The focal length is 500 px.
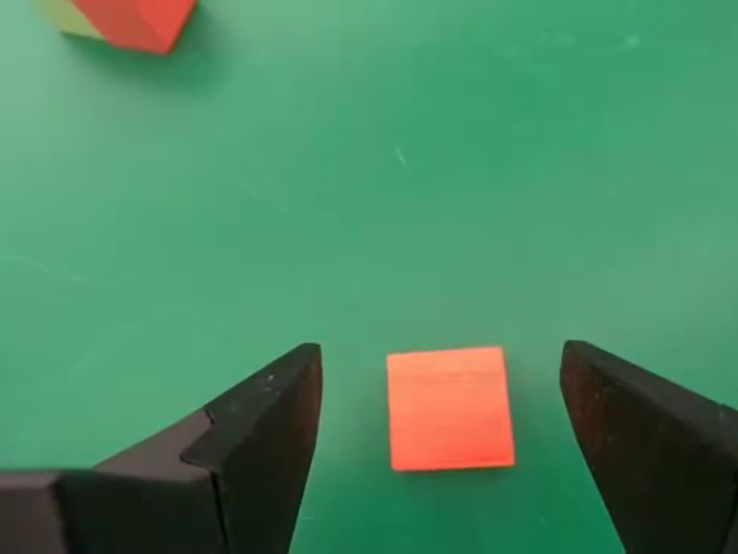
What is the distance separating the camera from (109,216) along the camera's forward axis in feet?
0.586

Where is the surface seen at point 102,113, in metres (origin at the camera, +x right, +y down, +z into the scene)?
(-0.102, -0.063, 0.194)

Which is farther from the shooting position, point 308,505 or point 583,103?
point 583,103

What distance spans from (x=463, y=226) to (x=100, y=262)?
12.3 cm

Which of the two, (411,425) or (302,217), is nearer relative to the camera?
(411,425)

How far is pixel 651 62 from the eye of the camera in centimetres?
15.9

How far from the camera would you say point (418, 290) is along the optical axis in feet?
0.492

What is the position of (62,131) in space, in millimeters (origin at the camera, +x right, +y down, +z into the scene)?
(-117, -56, 195)

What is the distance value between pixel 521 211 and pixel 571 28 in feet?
0.233

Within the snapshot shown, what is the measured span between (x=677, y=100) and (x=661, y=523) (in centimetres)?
13.6

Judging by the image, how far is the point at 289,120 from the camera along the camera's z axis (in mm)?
177

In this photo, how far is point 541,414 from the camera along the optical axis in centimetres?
13.3

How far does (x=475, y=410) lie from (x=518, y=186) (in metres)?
0.071

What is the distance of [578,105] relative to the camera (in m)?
0.159

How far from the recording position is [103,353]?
163 millimetres

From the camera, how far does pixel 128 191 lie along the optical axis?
0.181 meters

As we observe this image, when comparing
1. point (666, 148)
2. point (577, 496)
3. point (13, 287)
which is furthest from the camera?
point (13, 287)
